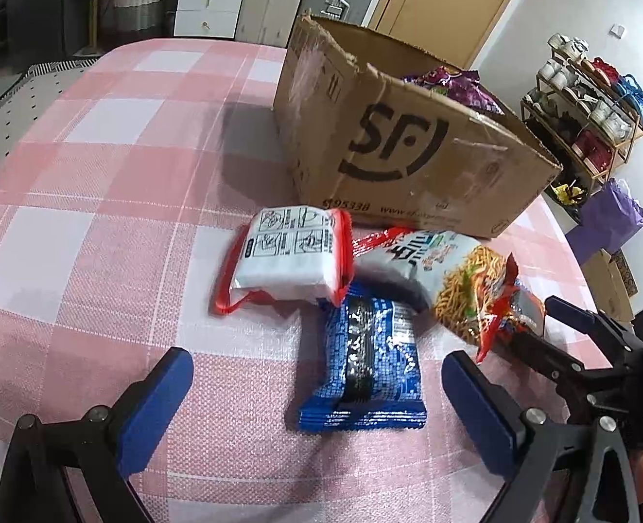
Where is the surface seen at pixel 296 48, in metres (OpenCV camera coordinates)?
(-0.024, -0.205, 0.233)

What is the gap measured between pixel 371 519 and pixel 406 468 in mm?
42

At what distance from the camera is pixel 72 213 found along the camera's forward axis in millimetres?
176

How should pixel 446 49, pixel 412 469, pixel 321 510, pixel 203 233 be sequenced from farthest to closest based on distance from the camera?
1. pixel 446 49
2. pixel 203 233
3. pixel 412 469
4. pixel 321 510

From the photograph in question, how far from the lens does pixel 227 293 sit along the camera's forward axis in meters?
0.174

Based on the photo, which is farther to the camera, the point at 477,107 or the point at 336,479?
the point at 477,107

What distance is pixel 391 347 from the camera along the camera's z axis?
6.54 inches

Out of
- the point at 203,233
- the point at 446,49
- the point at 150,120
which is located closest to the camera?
the point at 203,233

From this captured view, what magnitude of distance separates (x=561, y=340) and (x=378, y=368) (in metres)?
0.288

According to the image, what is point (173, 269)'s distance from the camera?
7.22 inches

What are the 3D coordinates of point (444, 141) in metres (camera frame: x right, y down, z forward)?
(0.082, -0.079, 0.175)

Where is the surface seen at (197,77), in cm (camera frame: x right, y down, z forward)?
(-17.0, -25.4, 32.8)

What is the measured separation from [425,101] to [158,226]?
0.654 ft

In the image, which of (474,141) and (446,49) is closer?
(474,141)

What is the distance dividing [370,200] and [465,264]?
86 mm

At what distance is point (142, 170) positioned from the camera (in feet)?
0.717

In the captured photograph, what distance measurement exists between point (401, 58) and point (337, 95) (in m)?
0.202

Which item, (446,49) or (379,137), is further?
(446,49)

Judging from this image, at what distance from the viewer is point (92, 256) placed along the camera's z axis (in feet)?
0.546

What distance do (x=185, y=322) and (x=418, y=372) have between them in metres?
0.145

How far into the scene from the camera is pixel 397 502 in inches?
5.50

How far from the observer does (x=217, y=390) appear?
0.153 m

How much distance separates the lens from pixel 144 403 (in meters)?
0.071
